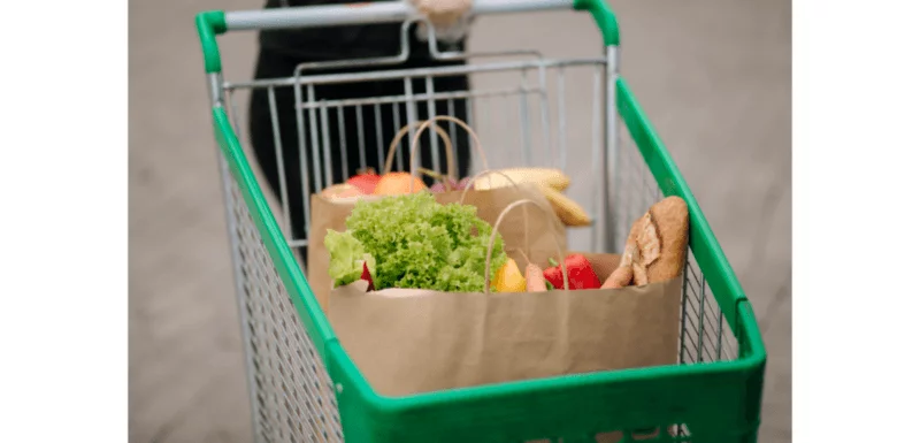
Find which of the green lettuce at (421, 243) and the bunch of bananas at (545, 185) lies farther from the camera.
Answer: Probably the bunch of bananas.
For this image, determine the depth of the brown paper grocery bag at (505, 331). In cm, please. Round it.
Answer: Estimated at 120 cm.
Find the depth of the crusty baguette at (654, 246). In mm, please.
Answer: Somewhere near 1327 mm.
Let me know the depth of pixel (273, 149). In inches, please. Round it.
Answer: Approximately 71 in.
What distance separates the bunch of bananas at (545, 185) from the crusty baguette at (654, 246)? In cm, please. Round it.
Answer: About 22 cm apart.
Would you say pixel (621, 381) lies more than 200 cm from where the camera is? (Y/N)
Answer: N
